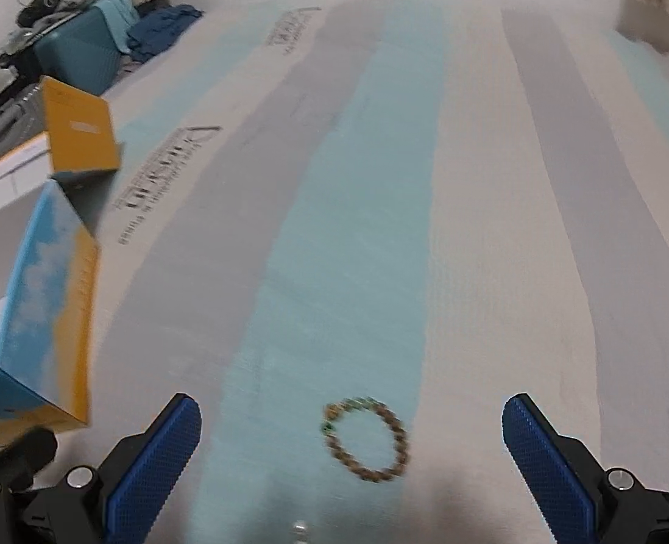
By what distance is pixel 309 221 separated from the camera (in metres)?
0.38

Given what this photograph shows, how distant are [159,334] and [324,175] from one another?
25.1 centimetres

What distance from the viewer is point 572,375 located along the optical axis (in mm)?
244

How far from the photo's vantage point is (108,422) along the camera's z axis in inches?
10.41

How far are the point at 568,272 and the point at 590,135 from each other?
0.31 meters

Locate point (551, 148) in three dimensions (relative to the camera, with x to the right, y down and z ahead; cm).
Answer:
(29.2, -17.4, 43.1)

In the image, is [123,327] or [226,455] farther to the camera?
[123,327]

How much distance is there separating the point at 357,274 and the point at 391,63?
50.0 cm

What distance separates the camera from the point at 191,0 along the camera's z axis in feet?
3.13

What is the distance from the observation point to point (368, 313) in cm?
30.3

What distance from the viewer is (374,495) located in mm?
218

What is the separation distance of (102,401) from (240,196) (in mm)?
267

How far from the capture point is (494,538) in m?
0.19

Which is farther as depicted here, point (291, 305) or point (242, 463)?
point (291, 305)

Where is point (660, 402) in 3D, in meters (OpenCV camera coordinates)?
(0.274, 0.105, 0.212)

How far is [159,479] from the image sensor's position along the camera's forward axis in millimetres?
78

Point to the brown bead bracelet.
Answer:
(367, 439)

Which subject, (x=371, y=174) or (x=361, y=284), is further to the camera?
(x=371, y=174)
